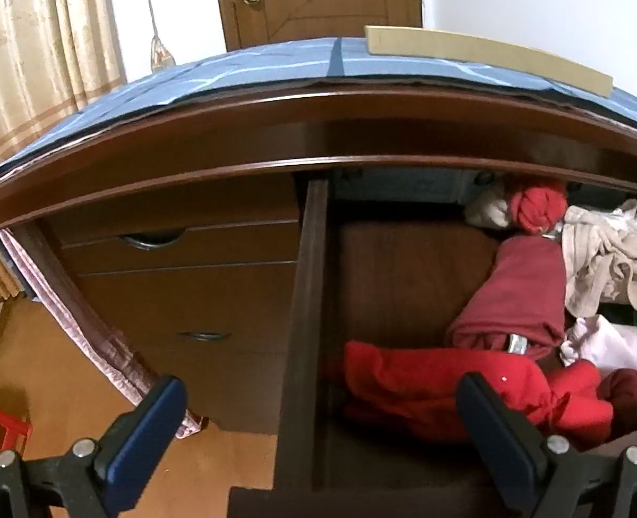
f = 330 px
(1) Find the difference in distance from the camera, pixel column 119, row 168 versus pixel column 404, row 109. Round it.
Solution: Estimated 4 cm.
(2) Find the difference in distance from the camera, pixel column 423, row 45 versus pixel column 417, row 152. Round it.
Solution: Estimated 7 cm.
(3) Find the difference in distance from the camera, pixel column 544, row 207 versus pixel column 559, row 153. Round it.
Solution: Estimated 3 cm.
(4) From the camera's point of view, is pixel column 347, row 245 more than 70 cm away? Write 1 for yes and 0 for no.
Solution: 0
